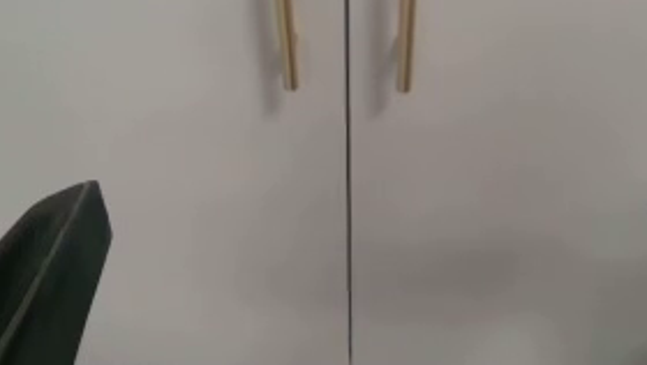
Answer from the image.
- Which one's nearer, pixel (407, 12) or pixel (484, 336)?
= pixel (407, 12)
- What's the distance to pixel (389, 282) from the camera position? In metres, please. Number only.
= 0.79
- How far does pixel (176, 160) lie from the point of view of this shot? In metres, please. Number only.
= 0.66
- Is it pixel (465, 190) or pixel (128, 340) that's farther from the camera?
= pixel (128, 340)
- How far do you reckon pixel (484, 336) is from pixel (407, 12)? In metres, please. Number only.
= 0.47
